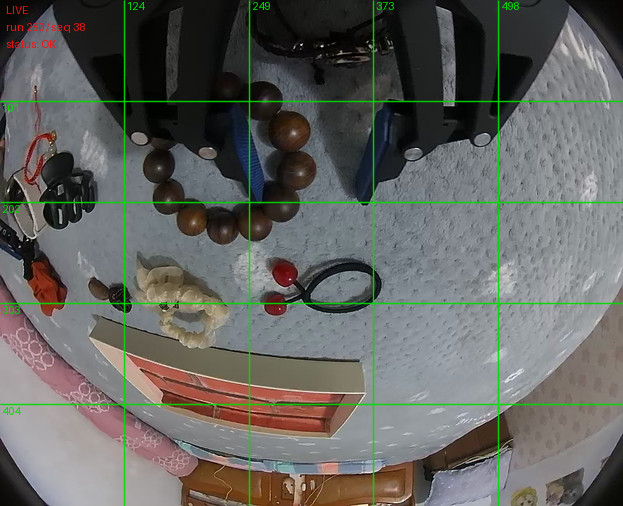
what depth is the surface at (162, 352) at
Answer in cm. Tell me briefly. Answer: About 20.6cm from the camera.
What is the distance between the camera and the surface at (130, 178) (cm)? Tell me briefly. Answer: The depth is 11.7cm.
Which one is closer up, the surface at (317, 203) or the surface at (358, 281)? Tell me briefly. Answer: The nearer one is the surface at (317, 203).
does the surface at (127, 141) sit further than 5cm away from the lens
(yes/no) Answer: yes
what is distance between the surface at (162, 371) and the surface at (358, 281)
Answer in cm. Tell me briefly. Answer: Roughly 32.1cm in a straight line.
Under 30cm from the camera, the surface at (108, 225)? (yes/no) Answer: yes
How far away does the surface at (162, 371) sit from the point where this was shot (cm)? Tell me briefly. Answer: Around 28.0cm.
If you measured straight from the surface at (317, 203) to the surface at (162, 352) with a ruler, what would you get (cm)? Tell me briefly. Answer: 22.2cm
